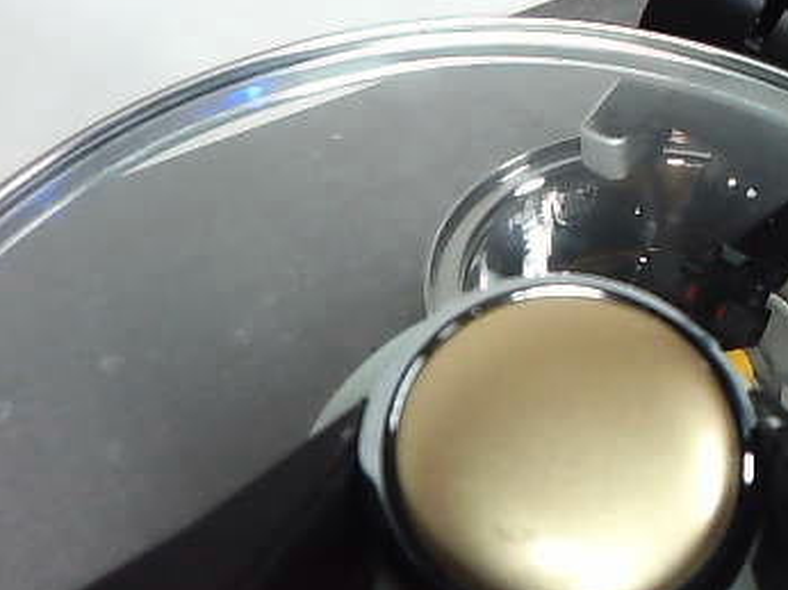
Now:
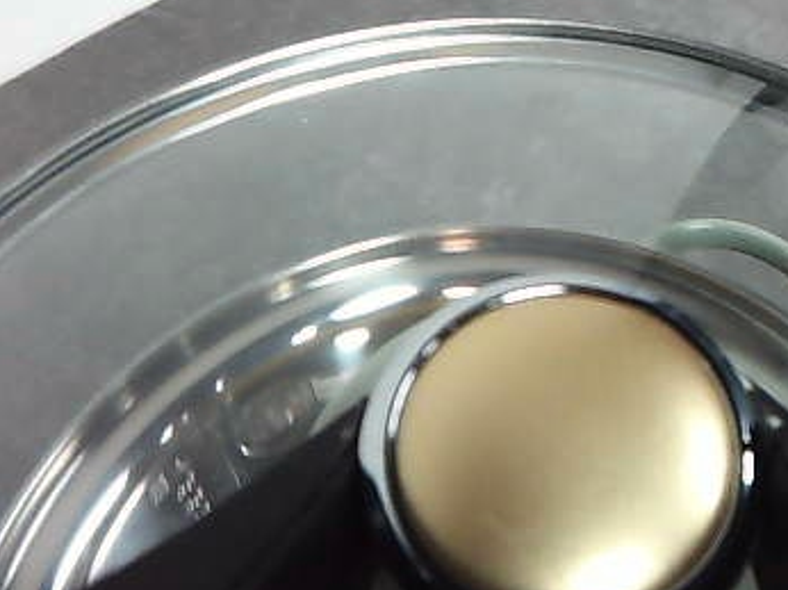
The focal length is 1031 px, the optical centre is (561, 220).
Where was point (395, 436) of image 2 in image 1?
moved
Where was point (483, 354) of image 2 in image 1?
moved
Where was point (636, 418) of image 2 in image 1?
moved
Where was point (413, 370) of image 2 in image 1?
moved
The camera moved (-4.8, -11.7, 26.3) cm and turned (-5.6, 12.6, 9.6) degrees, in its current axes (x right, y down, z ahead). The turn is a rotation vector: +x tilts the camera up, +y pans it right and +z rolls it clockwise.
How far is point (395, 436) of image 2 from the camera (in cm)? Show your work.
Match in image 1: it moved, so can't triangulate
Depth by eye ≈ 10.6 cm
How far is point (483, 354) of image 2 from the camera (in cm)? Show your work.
Match in image 1: it moved, so can't triangulate
Depth by eye ≈ 11.1 cm
